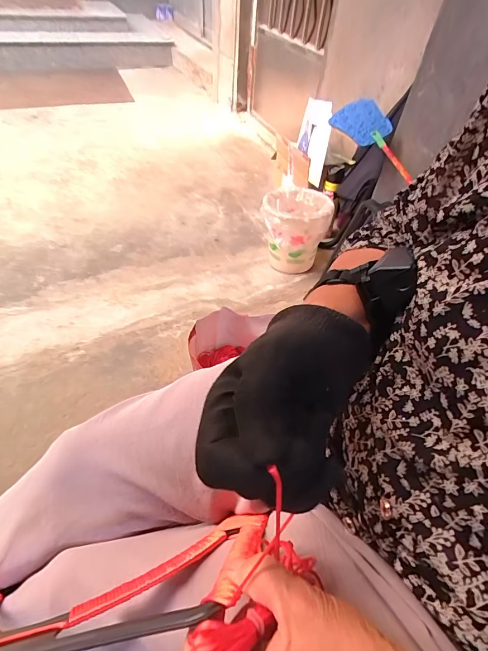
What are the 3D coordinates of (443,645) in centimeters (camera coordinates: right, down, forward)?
(12.0, 19.3, 20.6)

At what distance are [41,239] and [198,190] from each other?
25.54 inches

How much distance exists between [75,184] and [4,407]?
1120 mm

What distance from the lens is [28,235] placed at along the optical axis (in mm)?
1318

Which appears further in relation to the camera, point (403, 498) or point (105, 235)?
point (105, 235)

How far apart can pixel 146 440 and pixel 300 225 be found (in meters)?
0.819

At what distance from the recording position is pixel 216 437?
165 millimetres

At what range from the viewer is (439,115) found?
70.8 centimetres

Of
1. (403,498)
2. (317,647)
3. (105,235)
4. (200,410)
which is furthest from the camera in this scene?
(105,235)

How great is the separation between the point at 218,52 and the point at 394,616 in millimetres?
1765

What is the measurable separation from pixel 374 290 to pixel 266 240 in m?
1.045

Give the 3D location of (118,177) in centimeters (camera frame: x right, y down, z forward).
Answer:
(-56.6, -66.7, 153.7)

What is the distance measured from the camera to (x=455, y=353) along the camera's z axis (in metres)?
0.193

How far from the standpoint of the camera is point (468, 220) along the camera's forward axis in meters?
0.222

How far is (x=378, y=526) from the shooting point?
0.234 m

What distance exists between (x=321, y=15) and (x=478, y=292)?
143.0 centimetres

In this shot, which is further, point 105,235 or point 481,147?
point 105,235

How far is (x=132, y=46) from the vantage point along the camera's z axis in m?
1.855

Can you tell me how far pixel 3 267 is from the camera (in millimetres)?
1209

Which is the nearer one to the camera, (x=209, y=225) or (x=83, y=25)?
(x=209, y=225)

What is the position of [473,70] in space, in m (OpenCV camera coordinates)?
(0.429, -0.476, 0.639)

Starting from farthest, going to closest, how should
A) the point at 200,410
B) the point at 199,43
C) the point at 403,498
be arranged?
the point at 199,43, the point at 200,410, the point at 403,498

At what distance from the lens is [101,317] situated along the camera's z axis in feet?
3.422
